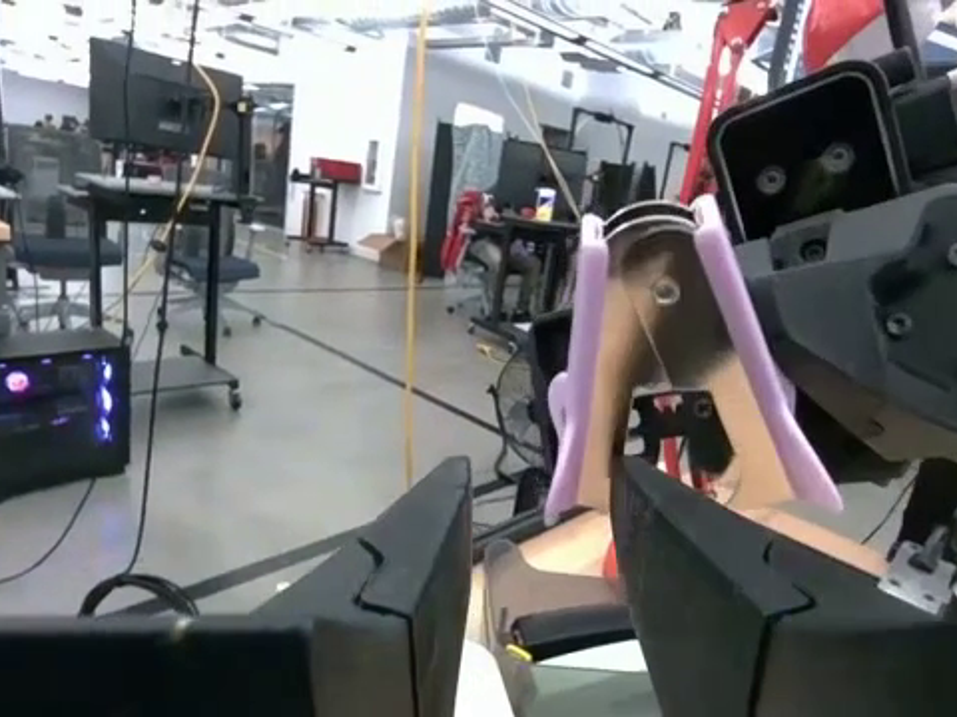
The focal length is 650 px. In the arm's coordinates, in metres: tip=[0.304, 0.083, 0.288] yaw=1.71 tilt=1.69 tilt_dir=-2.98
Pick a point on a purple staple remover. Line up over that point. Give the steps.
Purple staple remover: pixel (672, 341)
Spot straight below the gripper: (537, 477)
Error right in the picture ~ 0.016 m
Error up in the picture ~ -0.003 m
Picture right, in the arm's axes = (cos(yaw), sin(yaw)) = (cos(1.71), sin(1.71)) = (-0.139, 0.990)
Picture up, in the arm's axes = (-sin(yaw), cos(yaw)) = (-0.990, -0.139)
Move = error right * picture right + error up * picture up = 0.016 * (-0.139, 0.990) + (-0.003) * (-0.990, -0.139) = (0.001, 0.016) m
Goal = tip + move = (0.304, 0.083) + (0.001, 0.016) = (0.305, 0.099) m
Distance to move = sqrt(0.001**2 + 0.016**2) = 0.016 m
Lined up before moving (within 0.02 m)? 0.016 < 0.02, so yes
